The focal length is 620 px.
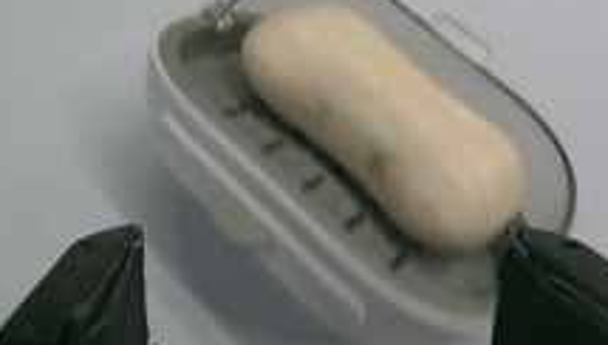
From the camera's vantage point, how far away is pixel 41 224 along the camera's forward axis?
0.653ft

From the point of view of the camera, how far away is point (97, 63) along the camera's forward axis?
9.24 inches

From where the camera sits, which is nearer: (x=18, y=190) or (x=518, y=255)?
(x=518, y=255)

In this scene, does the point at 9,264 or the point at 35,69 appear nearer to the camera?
the point at 9,264

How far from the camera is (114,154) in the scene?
0.710 ft

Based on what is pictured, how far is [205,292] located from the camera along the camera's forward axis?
196 mm

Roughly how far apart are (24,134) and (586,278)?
0.19 metres

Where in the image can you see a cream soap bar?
(388,142)

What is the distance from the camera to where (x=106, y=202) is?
0.677ft

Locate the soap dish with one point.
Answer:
(349, 179)

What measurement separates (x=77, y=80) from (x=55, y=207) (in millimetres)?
53

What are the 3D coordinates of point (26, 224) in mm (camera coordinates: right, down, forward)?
(-92, 17, 198)

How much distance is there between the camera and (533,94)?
0.26 meters

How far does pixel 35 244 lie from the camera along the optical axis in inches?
7.69

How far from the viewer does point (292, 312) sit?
0.647 feet

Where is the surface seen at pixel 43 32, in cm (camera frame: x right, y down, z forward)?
(-10.1, -5.4, 23.8)

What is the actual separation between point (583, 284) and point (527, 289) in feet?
0.04

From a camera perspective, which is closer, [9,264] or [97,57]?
[9,264]

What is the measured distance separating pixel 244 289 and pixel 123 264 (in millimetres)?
115
